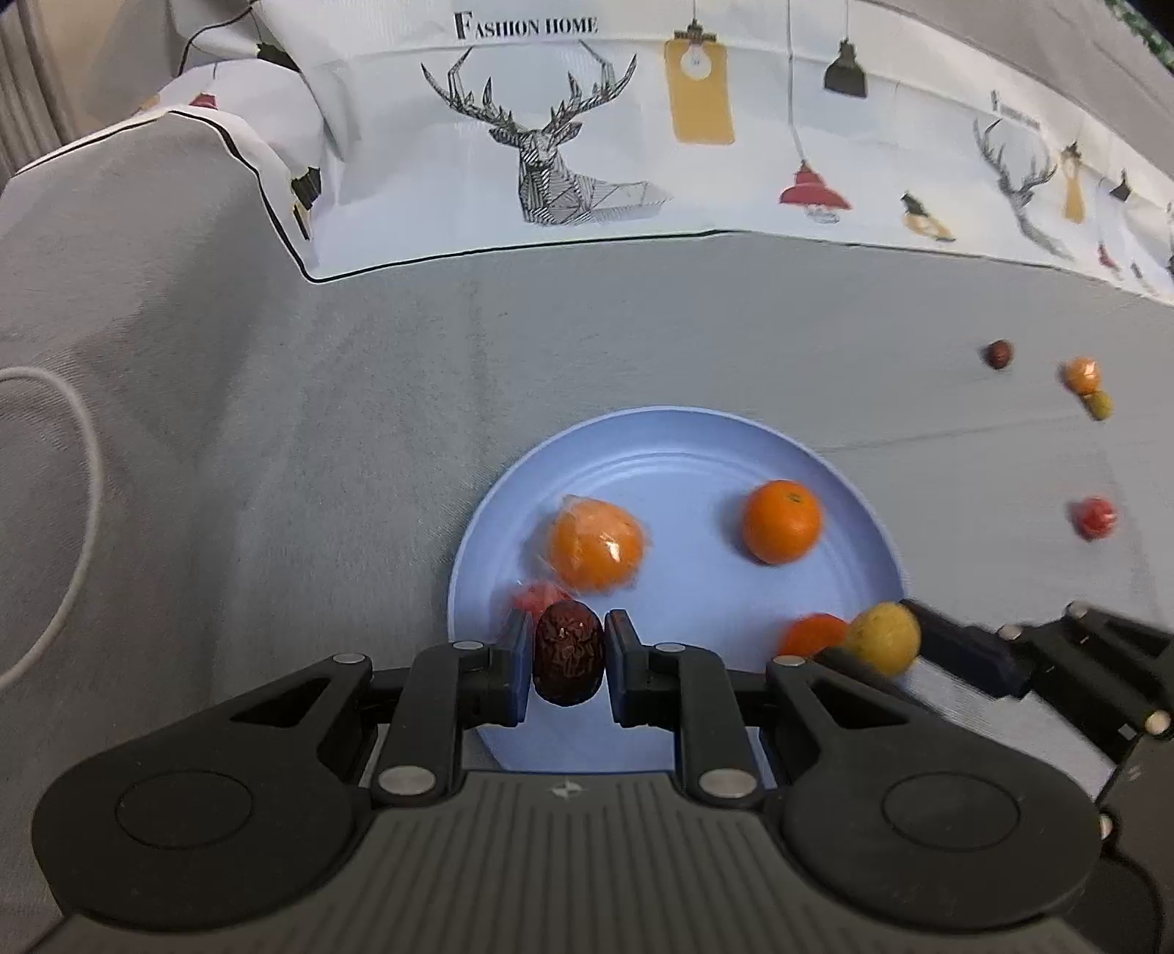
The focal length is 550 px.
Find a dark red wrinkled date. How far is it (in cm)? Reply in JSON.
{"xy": [569, 634], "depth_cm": 13.2}
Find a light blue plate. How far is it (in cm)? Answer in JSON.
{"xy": [682, 468], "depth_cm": 26.3}
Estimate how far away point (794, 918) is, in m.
0.04
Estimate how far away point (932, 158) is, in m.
0.44
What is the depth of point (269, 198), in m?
0.29
